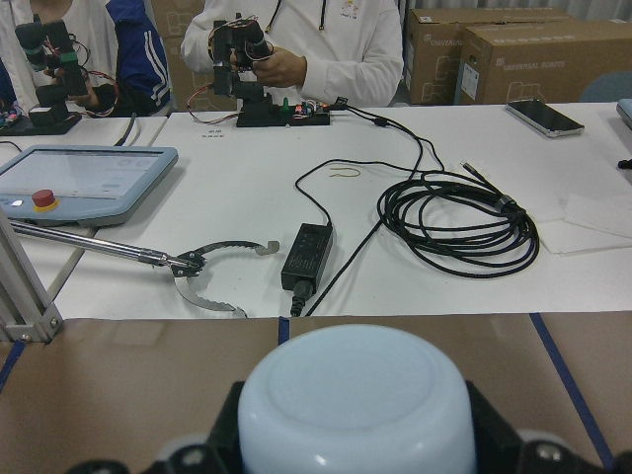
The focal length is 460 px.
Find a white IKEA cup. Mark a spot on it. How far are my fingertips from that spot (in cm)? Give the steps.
Where the fingertips would meet: pixel (351, 402), depth ≈ 16.0 cm
White IKEA cup: pixel (352, 399), depth ≈ 11.0 cm
Ahead = object depth − fingertip depth = 11.0 − 16.0 = -5.0 cm
Right of the fingertips ≈ -0.4 cm
Down from the fingertips ≈ -1.9 cm
Straight-line distance = √(ahead² + right² + down²) = √((-5.0)² + (-0.4)² + (-1.9)²) = 5.4 cm
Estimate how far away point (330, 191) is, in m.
0.759
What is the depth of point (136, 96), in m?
1.271
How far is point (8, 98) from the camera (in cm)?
131.5
